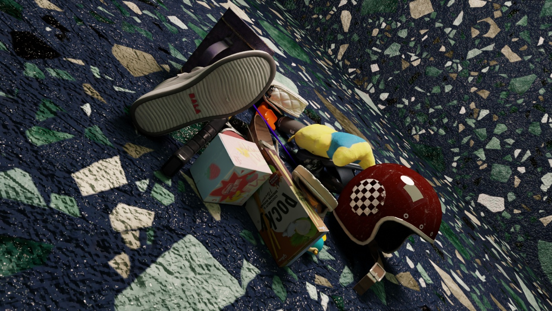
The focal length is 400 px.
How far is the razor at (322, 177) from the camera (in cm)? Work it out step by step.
Edges: (306, 159), (340, 191)
Physical span across the view ~ 12.2 cm
Span in the image = sqrt((340 - 306)**2 + (191 - 159)**2) = 47 px
Distance from the camera = focal length * physical span / span in the image = 400 * 12.2 / 47 = 103.8 cm
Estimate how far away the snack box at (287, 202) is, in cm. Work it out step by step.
Edges: (262, 149), (322, 238)
Physical span across the view ~ 19.0 cm
Span in the image = sqrt((322 - 262)**2 + (238 - 149)**2) = 107 px
Distance from the camera = focal length * physical span / span in the image = 400 * 19.0 / 107 = 71.0 cm
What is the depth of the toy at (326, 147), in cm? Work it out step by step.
Edges: (291, 136), (375, 163)
Physical span across the view ~ 22.8 cm
Span in the image = sqrt((375 - 291)**2 + (163 - 136)**2) = 88 px
Distance from the camera = focal length * physical span / span in the image = 400 * 22.8 / 88 = 103.6 cm
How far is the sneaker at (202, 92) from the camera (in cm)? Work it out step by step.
Edges: (132, 121), (275, 68)
Physical span across the view ~ 27.5 cm
Span in the image = sqrt((275 - 132)**2 + (121 - 68)**2) = 153 px
Distance from the camera = focal length * physical span / span in the image = 400 * 27.5 / 153 = 71.9 cm
